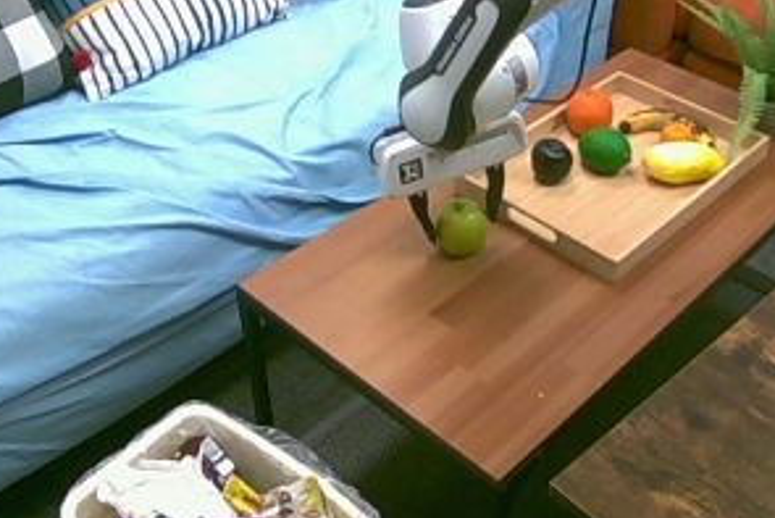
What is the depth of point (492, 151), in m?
1.338
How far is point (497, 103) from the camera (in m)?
1.147
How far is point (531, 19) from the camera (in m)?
1.024
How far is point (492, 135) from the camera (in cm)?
132.9
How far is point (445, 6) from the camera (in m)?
1.187
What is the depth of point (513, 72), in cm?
115.9
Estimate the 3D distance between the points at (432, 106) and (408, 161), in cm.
19.9
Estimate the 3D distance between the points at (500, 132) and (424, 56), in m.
0.175
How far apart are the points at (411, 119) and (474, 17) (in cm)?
15.6
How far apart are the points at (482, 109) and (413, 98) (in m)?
0.074
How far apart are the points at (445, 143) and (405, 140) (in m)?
0.167
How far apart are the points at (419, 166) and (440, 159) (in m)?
0.029
